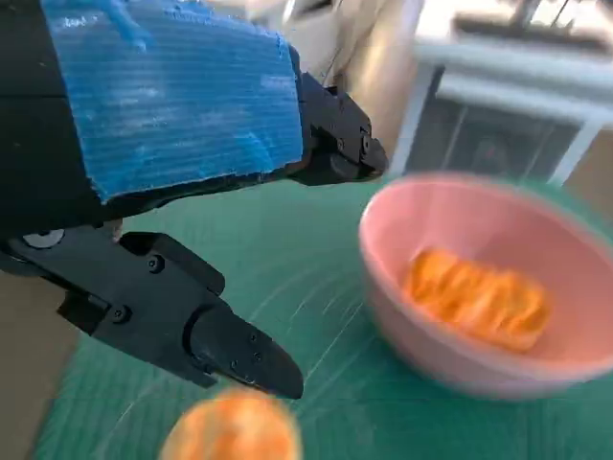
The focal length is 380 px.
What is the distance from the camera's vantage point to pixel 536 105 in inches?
36.91

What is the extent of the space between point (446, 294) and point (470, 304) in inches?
0.70

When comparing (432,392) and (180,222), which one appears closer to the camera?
(432,392)

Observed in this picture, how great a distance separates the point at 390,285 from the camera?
24.5 centimetres

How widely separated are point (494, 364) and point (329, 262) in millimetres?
195

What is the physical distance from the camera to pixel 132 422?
247 millimetres

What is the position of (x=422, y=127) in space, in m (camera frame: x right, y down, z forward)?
(0.311, -0.276, 0.991)

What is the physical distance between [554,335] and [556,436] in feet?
0.228

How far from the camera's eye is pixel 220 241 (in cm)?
38.6

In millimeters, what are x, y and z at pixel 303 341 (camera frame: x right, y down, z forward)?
(-2, 89, 307)

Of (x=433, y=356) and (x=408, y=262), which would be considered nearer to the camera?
(x=433, y=356)

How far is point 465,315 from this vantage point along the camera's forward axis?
274 mm

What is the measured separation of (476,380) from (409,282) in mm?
90

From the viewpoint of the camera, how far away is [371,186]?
0.491 m

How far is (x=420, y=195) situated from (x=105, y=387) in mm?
296

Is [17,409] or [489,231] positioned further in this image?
[489,231]

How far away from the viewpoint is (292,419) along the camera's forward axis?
0.846ft

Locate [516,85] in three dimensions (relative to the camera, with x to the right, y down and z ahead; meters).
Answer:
(0.522, -0.362, 0.918)

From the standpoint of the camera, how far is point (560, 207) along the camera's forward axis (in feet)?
1.632

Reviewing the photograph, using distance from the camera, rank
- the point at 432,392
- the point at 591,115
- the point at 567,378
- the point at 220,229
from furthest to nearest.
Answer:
the point at 591,115
the point at 220,229
the point at 432,392
the point at 567,378

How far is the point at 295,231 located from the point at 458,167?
0.822 metres

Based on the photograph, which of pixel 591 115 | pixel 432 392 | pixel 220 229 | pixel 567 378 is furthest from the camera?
pixel 591 115

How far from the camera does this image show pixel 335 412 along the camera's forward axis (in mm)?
265
